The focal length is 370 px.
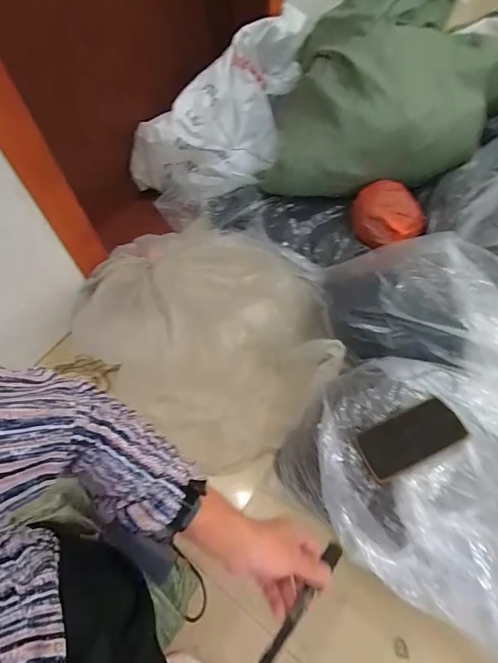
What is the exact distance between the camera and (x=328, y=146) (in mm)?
907

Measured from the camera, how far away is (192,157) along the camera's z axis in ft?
3.531

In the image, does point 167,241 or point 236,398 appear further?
point 167,241

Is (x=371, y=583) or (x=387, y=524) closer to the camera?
(x=387, y=524)

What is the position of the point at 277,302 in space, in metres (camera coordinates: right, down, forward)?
(0.062, -0.066, 0.808)

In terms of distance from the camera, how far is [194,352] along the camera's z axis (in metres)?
0.726

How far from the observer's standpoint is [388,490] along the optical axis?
568mm

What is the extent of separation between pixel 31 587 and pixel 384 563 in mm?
439

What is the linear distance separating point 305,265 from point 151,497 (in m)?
0.752

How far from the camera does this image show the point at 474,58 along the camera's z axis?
93.5 cm

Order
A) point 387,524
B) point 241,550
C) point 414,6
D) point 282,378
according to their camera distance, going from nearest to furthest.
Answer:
1. point 241,550
2. point 387,524
3. point 282,378
4. point 414,6

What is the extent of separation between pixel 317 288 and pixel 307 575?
2.028 feet

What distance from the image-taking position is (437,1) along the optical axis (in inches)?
38.03

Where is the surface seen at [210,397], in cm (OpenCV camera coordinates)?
(-7.8, 13.1, 75.8)

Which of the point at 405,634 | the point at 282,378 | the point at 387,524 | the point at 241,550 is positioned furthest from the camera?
the point at 282,378

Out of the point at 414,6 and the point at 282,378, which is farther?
the point at 414,6

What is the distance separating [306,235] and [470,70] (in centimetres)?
62.1

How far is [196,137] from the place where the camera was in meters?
1.010

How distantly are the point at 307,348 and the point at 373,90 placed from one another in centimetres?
65.2

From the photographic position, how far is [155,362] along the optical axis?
71.3cm

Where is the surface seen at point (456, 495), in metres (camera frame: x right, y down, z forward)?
(0.295, 0.231, 0.554)

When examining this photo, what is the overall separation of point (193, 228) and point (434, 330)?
69.3 centimetres

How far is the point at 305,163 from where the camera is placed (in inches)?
38.63
